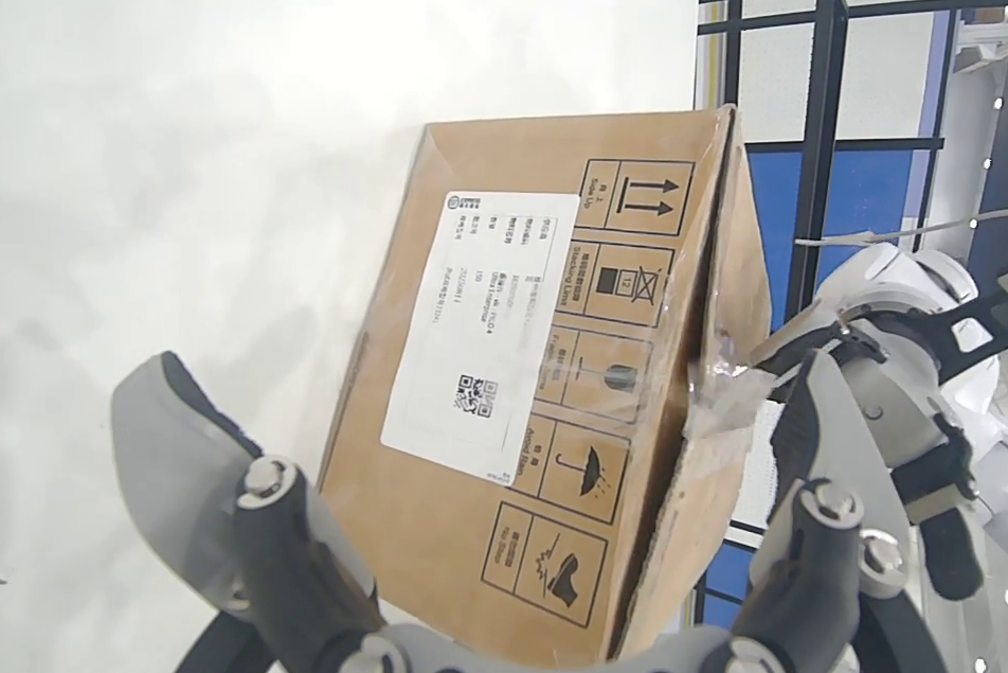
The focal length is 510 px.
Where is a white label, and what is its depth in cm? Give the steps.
Pixel: (463, 392)
Opposite edges: (445, 465), (513, 192)
Apparent size = sqrt((513 - 445)^2 + (465 - 192)^2) = 281 px
Real size ≈ 12.6 cm
Depth = focal length * real size / apparent size = 510 * 12.6 / 281 = 22.9 cm
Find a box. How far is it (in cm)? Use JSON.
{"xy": [571, 295], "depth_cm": 21.0}
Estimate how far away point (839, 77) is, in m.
1.087
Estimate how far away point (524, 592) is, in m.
0.193
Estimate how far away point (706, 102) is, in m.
2.794
